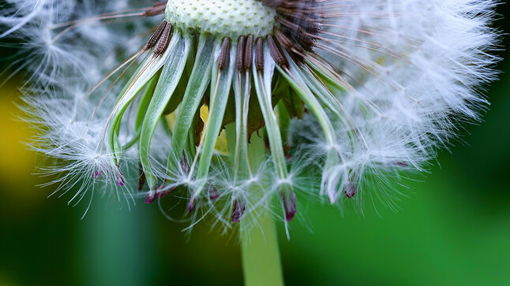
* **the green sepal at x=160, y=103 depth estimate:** 10.0 cm
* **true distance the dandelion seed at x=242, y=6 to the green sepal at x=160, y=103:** 1.1 cm
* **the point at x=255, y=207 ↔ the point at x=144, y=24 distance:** 2.8 cm
